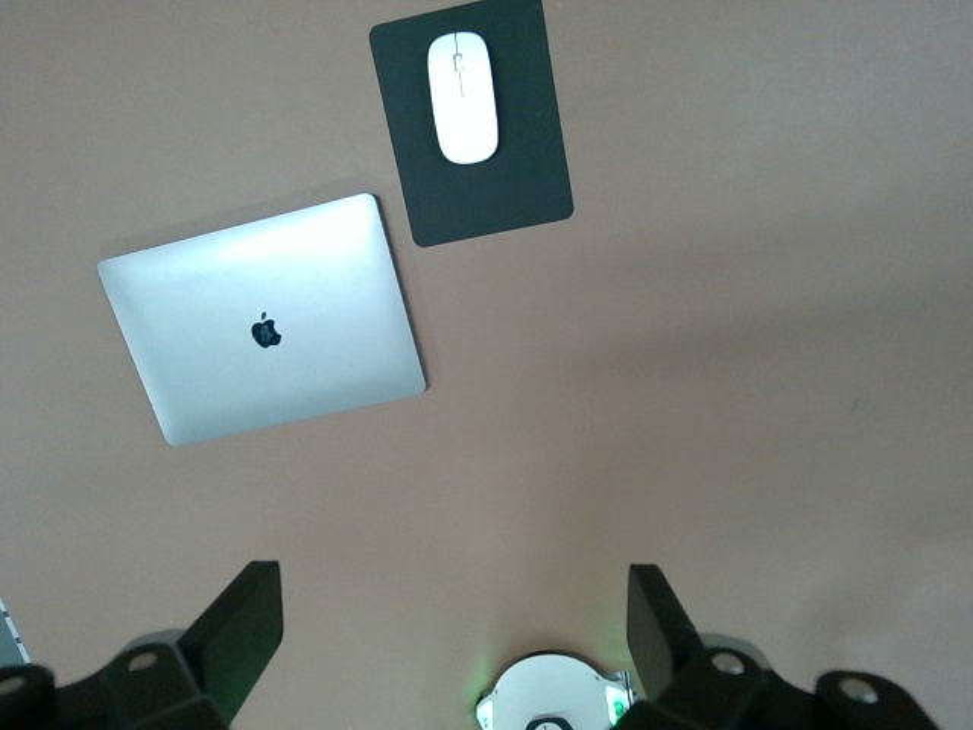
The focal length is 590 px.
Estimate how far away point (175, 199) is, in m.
0.595
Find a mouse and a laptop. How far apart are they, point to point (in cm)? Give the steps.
Mouse: pixel (461, 75), depth ≈ 54.1 cm
Laptop: pixel (271, 320), depth ≈ 61.7 cm
Gap in the image plane ≈ 29.9 cm
Depth gap = 61.7 - 54.1 = 7.6 cm
Straight-line distance = sqrt(gap in the image plane^2 + depth gap^2) = sqrt(29.9^2 + 7.6^2) = 30.9 cm
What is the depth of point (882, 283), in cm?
59.7
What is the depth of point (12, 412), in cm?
66.1
